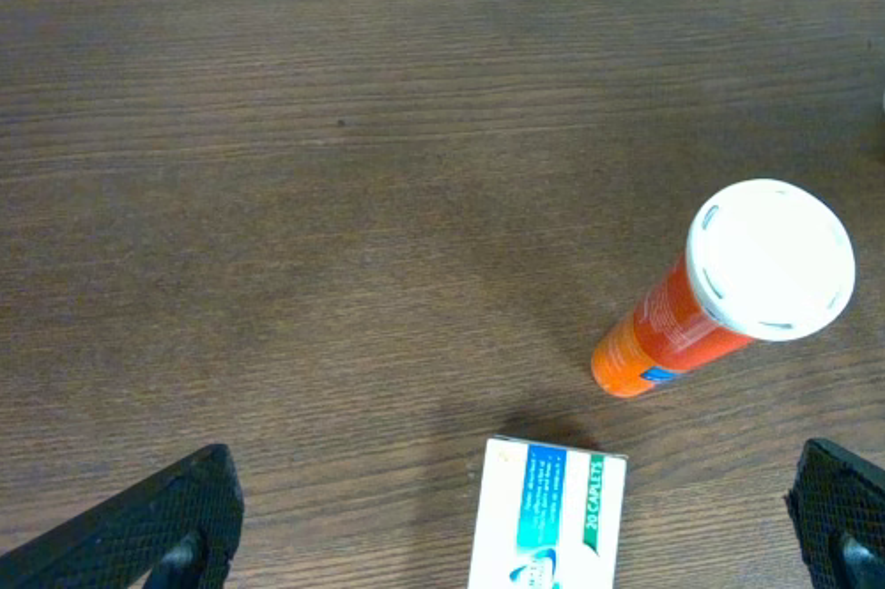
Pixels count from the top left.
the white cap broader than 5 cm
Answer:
no
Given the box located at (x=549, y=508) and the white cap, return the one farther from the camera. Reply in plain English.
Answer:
In this photo, of the box located at (x=549, y=508) and the white cap, the more distant one is the box.
